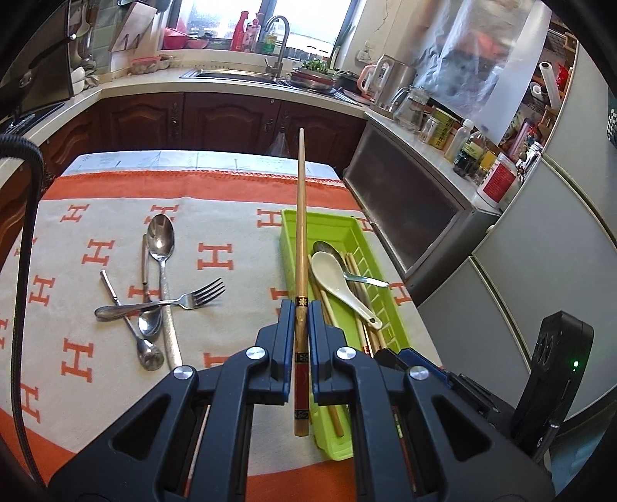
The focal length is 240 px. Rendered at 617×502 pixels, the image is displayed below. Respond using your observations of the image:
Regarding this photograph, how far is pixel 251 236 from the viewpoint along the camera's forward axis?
0.333 m

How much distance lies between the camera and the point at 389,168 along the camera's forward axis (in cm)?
79.1

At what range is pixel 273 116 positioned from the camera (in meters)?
0.816

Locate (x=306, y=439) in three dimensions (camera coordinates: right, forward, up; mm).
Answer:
(4, 166, -186)

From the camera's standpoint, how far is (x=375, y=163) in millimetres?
858

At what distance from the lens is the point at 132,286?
0.221m

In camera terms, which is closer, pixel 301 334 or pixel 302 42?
pixel 301 334

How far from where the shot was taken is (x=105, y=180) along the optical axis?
323mm

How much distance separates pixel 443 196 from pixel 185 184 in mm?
639

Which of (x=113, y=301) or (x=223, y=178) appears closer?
(x=113, y=301)

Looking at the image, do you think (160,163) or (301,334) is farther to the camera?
(160,163)

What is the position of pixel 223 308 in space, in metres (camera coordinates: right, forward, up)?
(-0.087, 0.245, -0.073)

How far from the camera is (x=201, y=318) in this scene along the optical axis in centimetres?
22.8

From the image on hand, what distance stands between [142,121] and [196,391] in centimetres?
94.5

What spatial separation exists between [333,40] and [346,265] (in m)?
1.541

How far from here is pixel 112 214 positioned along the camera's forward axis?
0.915 feet

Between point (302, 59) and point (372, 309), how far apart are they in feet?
4.805

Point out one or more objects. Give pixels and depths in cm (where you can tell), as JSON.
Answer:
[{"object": "wooden chopstick", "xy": [302, 232]}, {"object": "table", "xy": [231, 232], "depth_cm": 32.8}]
